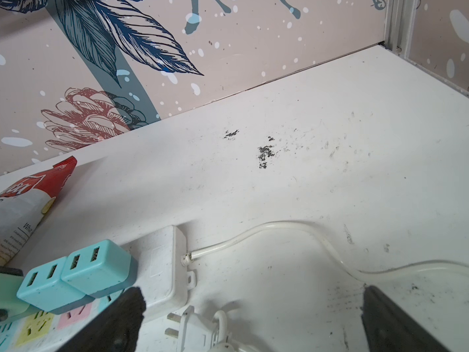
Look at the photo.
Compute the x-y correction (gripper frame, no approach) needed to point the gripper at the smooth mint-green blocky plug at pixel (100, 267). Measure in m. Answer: Left: 0.126 m and down: 0.065 m
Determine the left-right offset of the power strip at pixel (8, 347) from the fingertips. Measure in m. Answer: Left: 0.229 m
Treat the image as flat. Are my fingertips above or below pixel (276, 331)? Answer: Above
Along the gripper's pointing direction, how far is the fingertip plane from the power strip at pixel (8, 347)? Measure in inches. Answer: ~2.2 in
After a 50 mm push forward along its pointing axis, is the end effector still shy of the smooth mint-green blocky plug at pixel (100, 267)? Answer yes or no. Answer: Yes
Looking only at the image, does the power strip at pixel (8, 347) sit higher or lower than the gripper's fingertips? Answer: Lower
